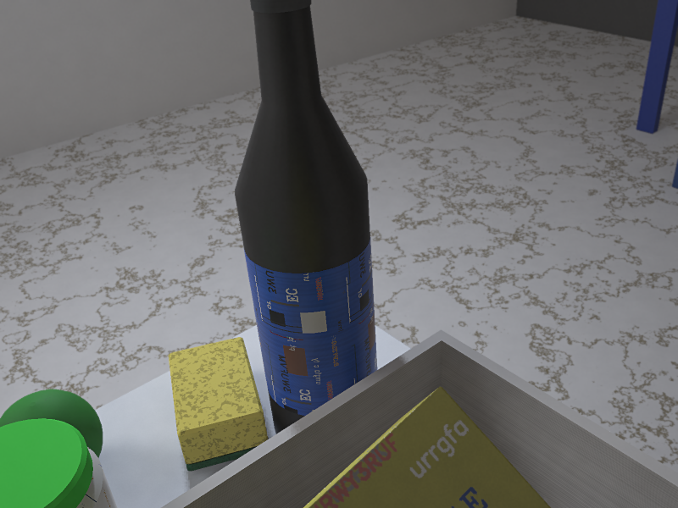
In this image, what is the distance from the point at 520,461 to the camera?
416 millimetres

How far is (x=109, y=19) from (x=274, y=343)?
2822 mm

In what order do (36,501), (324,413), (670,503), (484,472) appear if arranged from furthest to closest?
(324,413) → (670,503) → (36,501) → (484,472)

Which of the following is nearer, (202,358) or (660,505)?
(660,505)

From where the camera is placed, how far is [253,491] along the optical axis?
36.7 cm

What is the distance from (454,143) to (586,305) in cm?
109.5

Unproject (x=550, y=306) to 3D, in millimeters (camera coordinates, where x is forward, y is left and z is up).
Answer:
(1716, -538, -133)

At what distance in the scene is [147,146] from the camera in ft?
9.295

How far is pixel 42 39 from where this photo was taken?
273.8 centimetres

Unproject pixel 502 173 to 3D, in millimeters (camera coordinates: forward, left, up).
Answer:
(2376, -575, 282)

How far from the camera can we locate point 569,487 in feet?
1.278

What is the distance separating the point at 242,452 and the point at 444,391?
0.254 meters

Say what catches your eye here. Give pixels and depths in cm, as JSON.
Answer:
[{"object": "sponge", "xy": [215, 403], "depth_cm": 45.2}]

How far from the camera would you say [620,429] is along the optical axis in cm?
135.8

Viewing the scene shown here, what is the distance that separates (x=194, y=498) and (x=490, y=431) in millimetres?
191

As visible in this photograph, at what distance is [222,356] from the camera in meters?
0.493

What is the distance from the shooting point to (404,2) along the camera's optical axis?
12.209ft

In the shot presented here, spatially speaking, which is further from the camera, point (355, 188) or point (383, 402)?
point (383, 402)
